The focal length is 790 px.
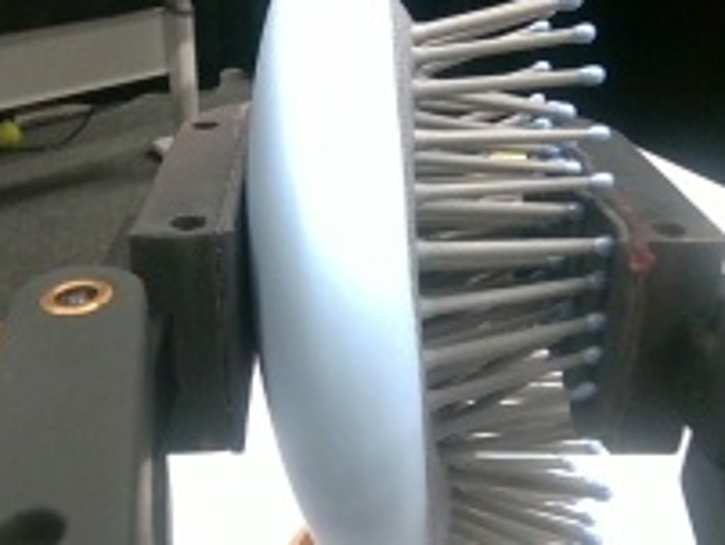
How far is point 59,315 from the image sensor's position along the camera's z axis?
0.244ft

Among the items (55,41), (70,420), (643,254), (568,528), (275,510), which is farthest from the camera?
(55,41)

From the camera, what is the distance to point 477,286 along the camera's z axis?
100 mm

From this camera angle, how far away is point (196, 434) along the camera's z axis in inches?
3.51

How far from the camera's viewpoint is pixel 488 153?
11.0 cm

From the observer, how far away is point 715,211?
0.512 m

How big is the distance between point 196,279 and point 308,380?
0.63 inches

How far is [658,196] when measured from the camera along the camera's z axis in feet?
0.313

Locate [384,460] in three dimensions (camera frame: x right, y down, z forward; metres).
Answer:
(0.002, 0.019, 0.081)

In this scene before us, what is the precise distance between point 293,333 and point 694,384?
0.045 metres

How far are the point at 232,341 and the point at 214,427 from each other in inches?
0.41

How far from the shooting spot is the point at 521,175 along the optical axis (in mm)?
105

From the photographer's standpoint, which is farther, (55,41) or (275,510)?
(55,41)

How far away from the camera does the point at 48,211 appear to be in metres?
1.729

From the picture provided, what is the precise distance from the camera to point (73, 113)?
6.771 ft

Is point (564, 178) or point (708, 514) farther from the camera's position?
point (564, 178)

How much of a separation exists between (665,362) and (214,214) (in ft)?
0.176

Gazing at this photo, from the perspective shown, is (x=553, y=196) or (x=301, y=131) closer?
(x=301, y=131)

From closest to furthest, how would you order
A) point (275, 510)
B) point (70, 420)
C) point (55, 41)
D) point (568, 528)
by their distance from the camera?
point (70, 420)
point (568, 528)
point (275, 510)
point (55, 41)

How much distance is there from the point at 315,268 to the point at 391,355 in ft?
0.037

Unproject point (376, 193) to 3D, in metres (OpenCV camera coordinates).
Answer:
(0.001, -0.008, 0.079)

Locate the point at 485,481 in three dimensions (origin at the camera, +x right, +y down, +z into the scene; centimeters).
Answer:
(1.6, 2.7, 10.5)

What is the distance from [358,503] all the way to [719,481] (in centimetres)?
3.6
